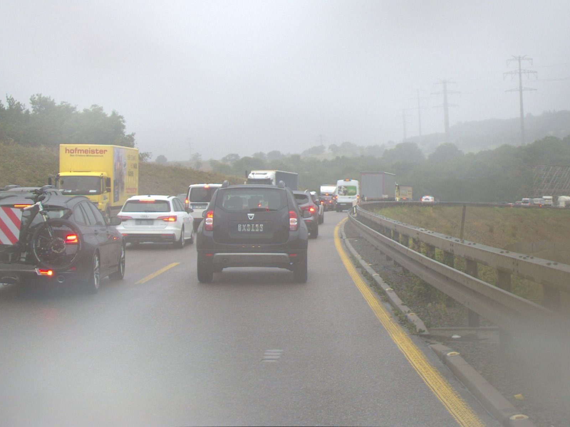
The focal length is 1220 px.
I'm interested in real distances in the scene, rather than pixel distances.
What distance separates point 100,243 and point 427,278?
4353 millimetres

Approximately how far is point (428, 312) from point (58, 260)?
4.90m

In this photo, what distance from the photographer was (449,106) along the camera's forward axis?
15.9m

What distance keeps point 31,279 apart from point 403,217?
4.93 meters

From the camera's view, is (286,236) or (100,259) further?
(286,236)

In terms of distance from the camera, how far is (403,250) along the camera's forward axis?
16.0 metres

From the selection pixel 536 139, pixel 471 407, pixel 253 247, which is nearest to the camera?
pixel 471 407

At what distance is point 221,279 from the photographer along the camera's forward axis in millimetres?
19395

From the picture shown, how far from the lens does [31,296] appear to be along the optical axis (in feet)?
52.3

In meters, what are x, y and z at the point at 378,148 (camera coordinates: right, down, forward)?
(1.22, -0.85, 16.01)

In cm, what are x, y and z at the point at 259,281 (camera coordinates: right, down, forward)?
(-39, 105, 1899)

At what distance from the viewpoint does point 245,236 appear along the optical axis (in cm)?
1887

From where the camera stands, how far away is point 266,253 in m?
19.0

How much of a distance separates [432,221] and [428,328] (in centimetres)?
139

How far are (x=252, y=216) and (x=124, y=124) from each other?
3459 millimetres

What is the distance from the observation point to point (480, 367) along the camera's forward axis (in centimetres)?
999

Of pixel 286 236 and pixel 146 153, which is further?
pixel 286 236

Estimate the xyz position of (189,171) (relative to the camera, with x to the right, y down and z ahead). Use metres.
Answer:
(-1.48, -0.65, 18.92)

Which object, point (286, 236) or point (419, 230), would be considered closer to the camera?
point (419, 230)

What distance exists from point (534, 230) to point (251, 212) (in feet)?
16.4

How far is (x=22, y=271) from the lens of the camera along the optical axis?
1590 cm

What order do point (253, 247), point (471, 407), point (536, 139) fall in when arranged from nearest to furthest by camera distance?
point (471, 407), point (536, 139), point (253, 247)

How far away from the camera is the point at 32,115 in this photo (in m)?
15.9
